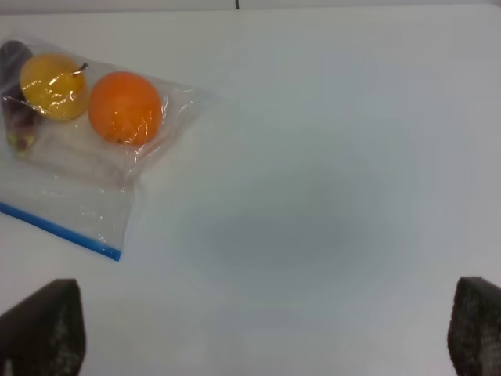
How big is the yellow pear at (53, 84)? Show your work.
Actual size ≈ 7.3 cm
Edges: (51, 52), (56, 119)
Size in the image = sqrt((56 - 51)^2 + (119 - 52)^2) = 67 px
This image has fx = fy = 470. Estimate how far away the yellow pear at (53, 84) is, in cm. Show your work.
Depth = focal length * actual size / size in the image = 470 * 7.3 / 67 = 51.2 cm
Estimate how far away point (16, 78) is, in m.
0.546
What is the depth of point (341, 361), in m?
0.359
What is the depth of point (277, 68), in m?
0.576
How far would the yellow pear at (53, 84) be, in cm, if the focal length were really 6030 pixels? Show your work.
Depth = focal length * actual size / size in the image = 6030 * 7.3 / 67 = 657.0 cm
